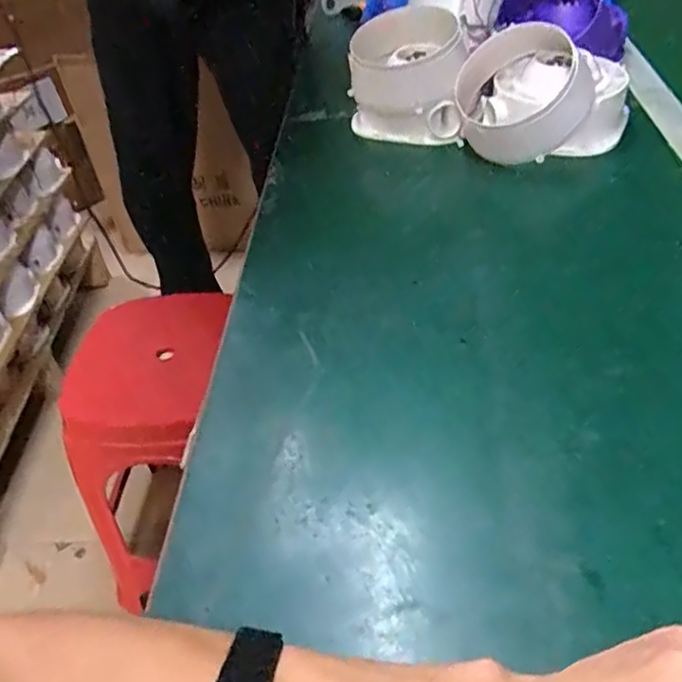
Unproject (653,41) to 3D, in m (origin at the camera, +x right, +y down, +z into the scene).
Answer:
(0.626, -0.601, 1.305)

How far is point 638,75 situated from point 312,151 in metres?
0.394

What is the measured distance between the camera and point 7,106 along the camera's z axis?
4.621 ft

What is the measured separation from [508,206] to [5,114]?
1.229 meters

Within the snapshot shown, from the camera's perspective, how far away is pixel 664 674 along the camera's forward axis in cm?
20.4

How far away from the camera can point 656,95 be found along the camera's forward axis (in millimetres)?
726

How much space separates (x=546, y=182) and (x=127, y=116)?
694mm

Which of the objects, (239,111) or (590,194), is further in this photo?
(239,111)

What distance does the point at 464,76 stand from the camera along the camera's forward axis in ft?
2.070

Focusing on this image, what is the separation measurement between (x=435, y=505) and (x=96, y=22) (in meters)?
0.717

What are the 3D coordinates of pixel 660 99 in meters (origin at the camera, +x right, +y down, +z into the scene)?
(0.351, -0.264, 0.713)

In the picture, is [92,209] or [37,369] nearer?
[37,369]

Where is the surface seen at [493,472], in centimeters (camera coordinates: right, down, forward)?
(8.8, 7.6, 37.7)

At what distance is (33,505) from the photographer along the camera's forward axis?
127.8cm

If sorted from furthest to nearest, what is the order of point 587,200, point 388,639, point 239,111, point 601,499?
point 239,111, point 587,200, point 601,499, point 388,639

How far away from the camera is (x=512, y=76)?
650 millimetres

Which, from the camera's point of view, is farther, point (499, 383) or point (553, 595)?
point (499, 383)

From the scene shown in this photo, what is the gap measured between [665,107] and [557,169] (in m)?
0.186

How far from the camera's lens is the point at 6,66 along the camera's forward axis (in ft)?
4.538

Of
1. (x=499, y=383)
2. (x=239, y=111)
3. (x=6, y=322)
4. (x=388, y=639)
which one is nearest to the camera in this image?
(x=388, y=639)

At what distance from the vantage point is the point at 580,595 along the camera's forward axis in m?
0.319

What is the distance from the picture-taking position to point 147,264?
6.185ft

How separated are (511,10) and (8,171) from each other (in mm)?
1136
